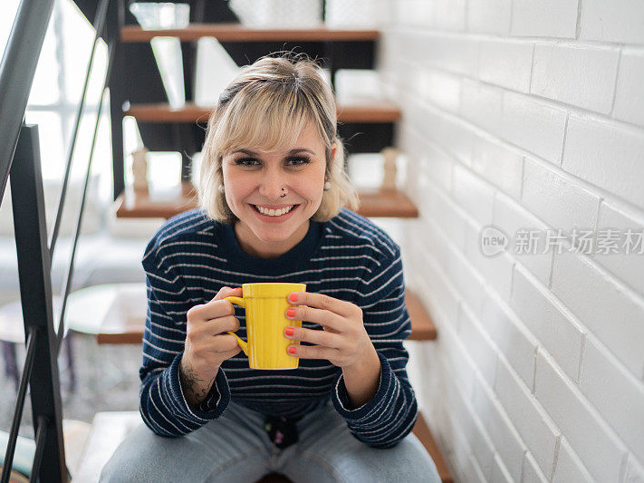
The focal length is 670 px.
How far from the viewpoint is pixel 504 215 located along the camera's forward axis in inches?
49.6

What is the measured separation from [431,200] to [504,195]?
1.88 ft

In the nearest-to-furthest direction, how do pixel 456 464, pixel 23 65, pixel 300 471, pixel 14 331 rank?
pixel 23 65 → pixel 300 471 → pixel 456 464 → pixel 14 331

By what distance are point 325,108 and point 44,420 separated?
86cm

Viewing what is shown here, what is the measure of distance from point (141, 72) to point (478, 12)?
1.21 metres

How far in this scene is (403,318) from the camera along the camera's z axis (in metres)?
1.39

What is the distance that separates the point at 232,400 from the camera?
4.69 feet

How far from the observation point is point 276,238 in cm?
124

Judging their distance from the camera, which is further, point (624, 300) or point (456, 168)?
point (456, 168)

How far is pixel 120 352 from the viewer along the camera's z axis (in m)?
3.81

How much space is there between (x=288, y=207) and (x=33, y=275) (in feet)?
1.71

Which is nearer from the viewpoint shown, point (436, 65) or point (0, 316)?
point (436, 65)

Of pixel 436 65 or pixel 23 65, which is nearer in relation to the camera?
pixel 23 65

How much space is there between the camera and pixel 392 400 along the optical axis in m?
1.23

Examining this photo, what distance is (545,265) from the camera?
1.08 metres

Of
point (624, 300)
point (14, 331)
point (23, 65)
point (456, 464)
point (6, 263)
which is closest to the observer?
point (624, 300)

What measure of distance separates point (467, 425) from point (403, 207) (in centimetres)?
68

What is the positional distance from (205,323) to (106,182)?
13.9ft

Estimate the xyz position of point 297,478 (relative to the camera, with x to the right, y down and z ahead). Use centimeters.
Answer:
(-5, 49, 138)

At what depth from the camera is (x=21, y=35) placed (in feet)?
3.82

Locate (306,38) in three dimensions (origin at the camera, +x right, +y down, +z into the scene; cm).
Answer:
(-5, -66, 217)

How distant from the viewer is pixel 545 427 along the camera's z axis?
3.59ft

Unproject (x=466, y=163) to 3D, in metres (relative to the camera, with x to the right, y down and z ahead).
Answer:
(0.32, -0.17, 1.50)
